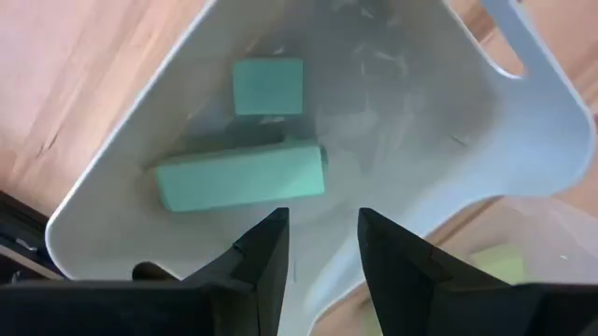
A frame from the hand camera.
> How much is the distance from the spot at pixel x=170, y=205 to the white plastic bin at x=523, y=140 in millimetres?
191
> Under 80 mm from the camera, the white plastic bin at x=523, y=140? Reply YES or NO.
NO
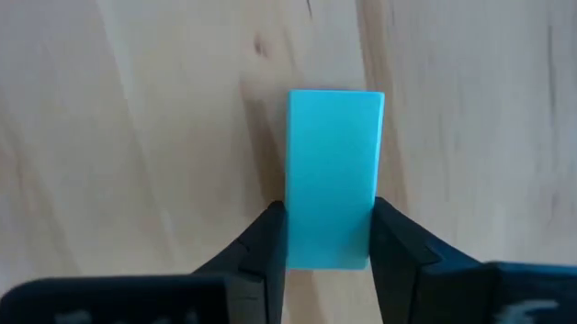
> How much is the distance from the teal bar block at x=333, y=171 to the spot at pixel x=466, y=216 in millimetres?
58
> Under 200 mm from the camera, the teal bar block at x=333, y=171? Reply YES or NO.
YES
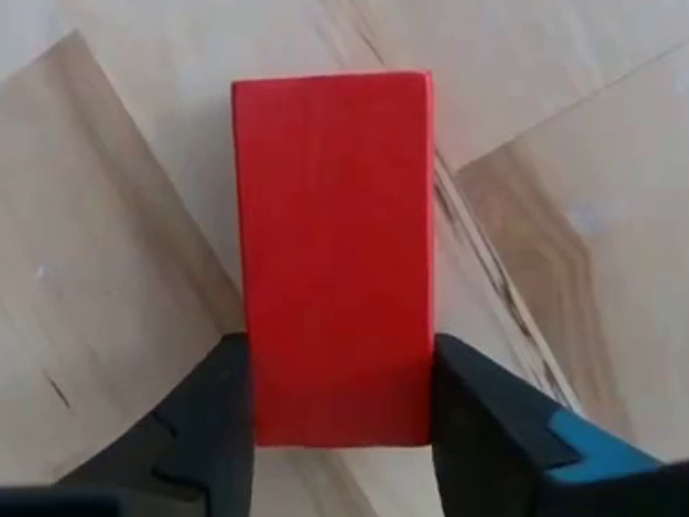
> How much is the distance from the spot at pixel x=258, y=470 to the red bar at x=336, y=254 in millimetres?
43
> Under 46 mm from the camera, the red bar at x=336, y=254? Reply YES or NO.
NO
